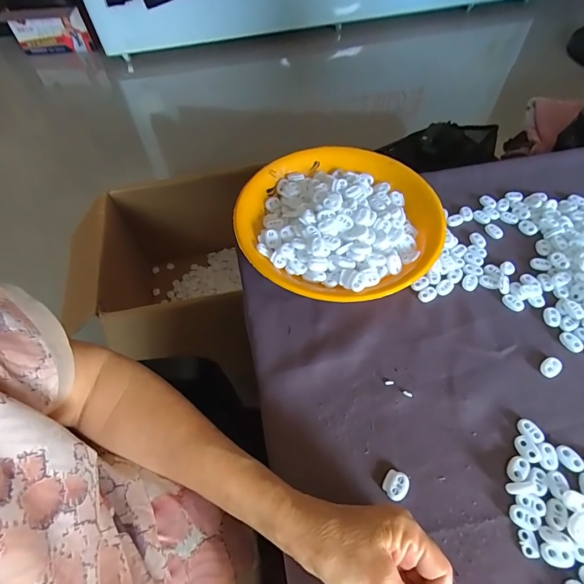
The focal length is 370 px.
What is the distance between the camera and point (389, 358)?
0.375 metres

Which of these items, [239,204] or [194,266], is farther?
[194,266]

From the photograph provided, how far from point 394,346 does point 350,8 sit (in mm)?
2314

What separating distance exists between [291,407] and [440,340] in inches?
6.73

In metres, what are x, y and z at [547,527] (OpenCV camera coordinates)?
(0.203, 0.187, 0.291)

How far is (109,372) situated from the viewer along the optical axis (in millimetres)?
301

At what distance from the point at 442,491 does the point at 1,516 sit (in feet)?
0.999

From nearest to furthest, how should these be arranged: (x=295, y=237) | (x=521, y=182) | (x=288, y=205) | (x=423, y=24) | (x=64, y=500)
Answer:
(x=64, y=500), (x=295, y=237), (x=288, y=205), (x=521, y=182), (x=423, y=24)

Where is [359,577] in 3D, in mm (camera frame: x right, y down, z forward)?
(41, 176, 226)

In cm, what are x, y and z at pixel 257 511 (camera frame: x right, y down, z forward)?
(-2.4, 15.4, 25.8)

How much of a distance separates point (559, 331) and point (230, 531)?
38.2 cm

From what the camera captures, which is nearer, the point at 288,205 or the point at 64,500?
the point at 64,500

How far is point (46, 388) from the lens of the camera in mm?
244

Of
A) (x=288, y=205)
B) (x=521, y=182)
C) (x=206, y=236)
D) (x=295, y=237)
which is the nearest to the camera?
(x=295, y=237)

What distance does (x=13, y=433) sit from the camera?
18.9 centimetres

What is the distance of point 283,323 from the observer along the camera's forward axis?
1.332ft

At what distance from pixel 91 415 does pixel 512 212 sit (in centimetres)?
53.0

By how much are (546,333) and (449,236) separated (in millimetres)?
149

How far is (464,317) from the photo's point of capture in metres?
0.401

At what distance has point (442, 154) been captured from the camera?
2.653 ft

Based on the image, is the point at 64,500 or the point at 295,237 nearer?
the point at 64,500

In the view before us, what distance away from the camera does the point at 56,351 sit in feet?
0.862

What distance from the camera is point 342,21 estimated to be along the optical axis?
2.067m
